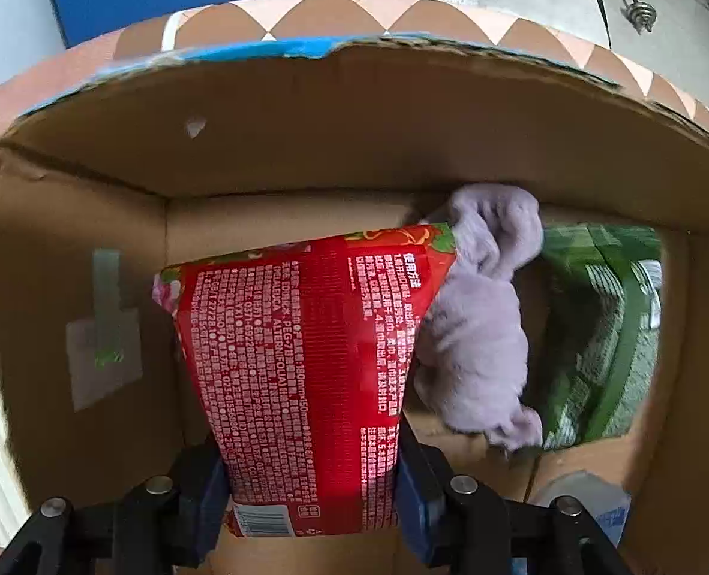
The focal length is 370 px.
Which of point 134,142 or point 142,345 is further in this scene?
point 142,345

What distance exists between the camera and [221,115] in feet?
0.237

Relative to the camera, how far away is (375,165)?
0.117 m

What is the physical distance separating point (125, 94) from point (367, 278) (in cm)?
6.8

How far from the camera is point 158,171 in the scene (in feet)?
0.342

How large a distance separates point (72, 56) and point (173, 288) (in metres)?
0.202

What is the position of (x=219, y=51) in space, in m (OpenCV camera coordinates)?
(-0.021, -0.040, 0.050)

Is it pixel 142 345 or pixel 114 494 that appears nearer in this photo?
pixel 114 494

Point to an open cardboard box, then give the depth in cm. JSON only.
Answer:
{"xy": [78, 270], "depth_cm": 9.3}

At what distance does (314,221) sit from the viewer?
156mm

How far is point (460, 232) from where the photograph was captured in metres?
0.123

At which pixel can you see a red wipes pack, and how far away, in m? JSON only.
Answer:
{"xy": [306, 366], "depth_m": 0.084}

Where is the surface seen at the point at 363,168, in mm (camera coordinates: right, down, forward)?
(4, -41, 121)

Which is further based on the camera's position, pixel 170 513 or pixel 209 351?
pixel 209 351

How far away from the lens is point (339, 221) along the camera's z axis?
0.513 feet

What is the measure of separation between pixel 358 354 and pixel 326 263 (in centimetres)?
2.4

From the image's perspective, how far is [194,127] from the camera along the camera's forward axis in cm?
7.6

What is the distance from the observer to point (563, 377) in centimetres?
14.5

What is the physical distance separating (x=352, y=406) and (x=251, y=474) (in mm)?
35
